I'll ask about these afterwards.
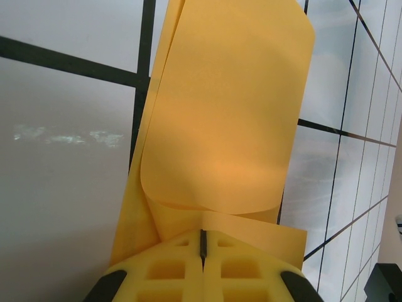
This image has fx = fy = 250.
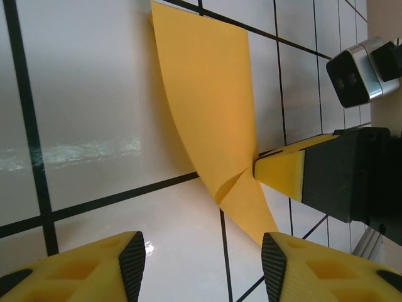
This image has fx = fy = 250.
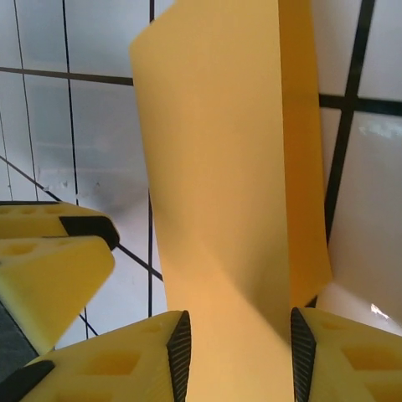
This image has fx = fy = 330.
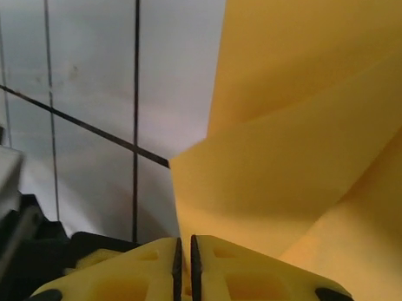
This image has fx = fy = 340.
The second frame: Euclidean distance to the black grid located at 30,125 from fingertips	0.077 m
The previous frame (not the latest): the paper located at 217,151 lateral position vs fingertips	0.008 m left
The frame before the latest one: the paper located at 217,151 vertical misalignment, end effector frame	0.039 m up
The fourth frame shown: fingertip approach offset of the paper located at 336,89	0.020 m
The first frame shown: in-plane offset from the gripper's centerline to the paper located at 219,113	0.006 m right, 0.043 m up
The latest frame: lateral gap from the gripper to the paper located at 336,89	0.040 m right
